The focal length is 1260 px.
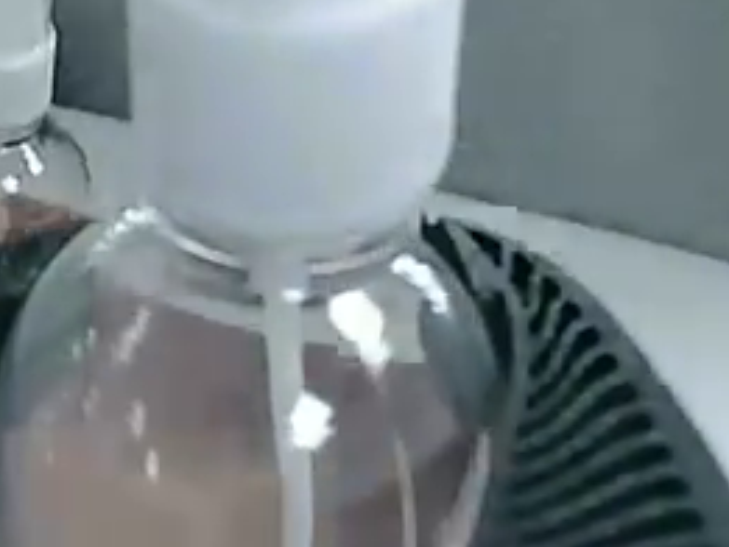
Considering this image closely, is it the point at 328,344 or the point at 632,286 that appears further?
the point at 632,286

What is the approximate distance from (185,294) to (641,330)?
0.302 meters

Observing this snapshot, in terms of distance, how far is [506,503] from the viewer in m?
0.097

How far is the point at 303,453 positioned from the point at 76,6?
39.0 cm

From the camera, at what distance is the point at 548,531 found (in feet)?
0.309

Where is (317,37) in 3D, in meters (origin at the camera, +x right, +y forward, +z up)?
(-0.003, 0.087, 0.017)

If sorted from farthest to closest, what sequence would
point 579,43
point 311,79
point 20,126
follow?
point 579,43 → point 20,126 → point 311,79

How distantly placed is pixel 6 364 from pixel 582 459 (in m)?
0.049

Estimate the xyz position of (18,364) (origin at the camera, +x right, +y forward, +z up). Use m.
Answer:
(-0.030, 0.109, -0.008)

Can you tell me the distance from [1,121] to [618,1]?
0.192 metres

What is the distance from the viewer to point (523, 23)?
1.245 feet

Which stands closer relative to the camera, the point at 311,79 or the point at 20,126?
the point at 311,79

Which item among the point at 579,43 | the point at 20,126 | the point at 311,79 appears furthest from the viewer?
the point at 579,43

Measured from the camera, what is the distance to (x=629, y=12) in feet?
1.203

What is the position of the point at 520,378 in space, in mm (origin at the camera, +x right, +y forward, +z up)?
(13, 106, -8)

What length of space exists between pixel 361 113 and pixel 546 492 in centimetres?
3.1

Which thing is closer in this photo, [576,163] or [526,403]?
[526,403]

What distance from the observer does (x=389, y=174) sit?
0.318 ft

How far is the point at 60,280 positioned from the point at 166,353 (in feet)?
0.049

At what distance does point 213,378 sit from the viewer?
0.336 ft

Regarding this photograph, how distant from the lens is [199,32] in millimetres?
89

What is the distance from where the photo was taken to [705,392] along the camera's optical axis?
0.373 meters

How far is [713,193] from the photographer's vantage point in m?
0.399
